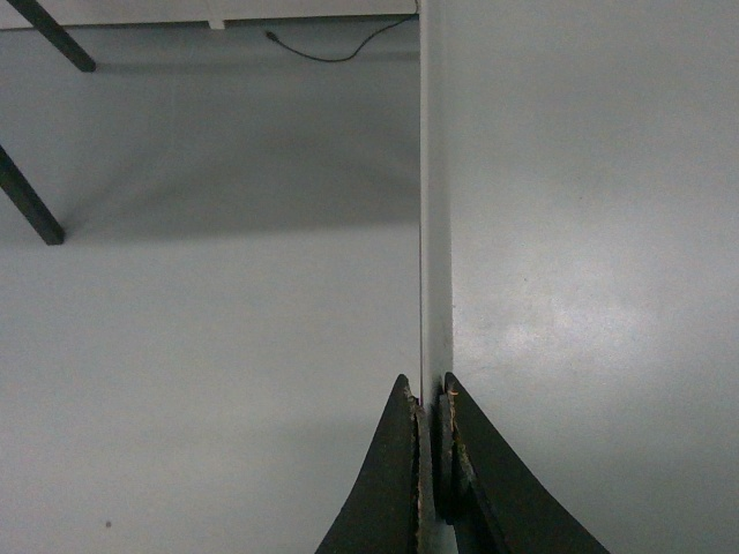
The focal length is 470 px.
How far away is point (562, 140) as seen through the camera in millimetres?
128

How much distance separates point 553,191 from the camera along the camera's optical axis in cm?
12.2

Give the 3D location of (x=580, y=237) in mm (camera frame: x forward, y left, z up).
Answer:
(119, -50, 12)

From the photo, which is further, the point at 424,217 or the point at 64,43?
the point at 64,43

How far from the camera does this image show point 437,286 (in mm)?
103

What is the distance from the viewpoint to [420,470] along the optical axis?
0.081 meters

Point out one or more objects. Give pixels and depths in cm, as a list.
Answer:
- tray [577,230]: 12.0 cm

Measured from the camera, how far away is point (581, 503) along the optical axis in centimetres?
10.0

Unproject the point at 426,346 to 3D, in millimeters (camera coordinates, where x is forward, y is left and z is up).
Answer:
(88, -8, -12)

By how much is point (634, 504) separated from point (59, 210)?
129.6cm

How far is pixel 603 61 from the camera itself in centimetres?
13.4

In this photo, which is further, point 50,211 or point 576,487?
point 50,211

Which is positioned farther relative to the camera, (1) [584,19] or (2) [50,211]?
(2) [50,211]

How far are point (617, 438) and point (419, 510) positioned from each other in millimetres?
56

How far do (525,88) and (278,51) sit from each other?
4.542ft

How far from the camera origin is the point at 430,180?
4.65 inches

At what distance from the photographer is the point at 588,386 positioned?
10.7 centimetres

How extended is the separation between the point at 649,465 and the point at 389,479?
0.066 meters
